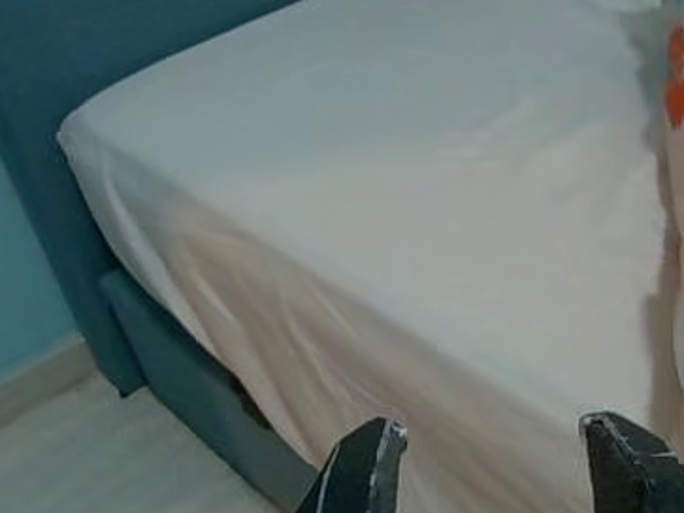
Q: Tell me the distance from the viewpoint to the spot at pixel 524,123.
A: 0.672m.
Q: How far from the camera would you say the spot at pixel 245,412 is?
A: 0.768m.
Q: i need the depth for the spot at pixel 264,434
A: 0.758m.
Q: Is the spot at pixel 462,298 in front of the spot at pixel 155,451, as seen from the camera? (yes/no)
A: Yes.
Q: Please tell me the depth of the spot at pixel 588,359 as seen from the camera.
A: 0.441m.
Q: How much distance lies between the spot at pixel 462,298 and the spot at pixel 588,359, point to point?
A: 0.096m.
